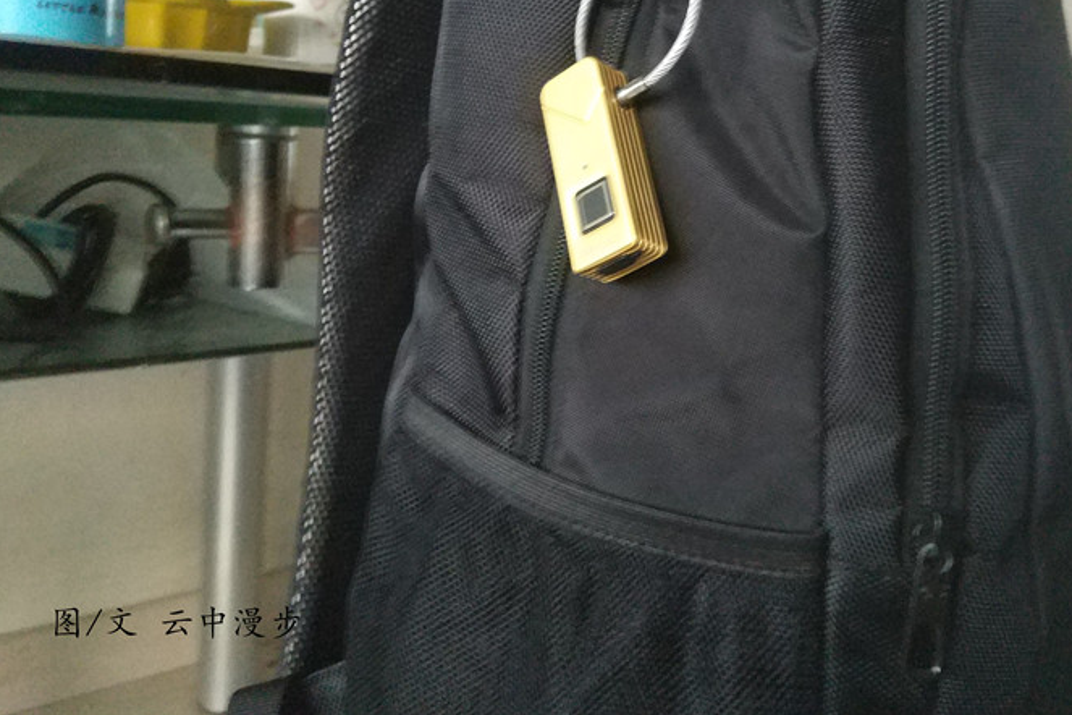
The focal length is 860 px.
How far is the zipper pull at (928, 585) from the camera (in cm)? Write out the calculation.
Edges: (936, 512), (926, 676)
Physical size ≈ 5.3 cm
Size in the image = √((936 − 926)² + (676 − 512)²) = 164 px
Distance from the camera = focal length × physical size ÷ size in the image = 860 × 5.3 ÷ 164 = 27.8 cm
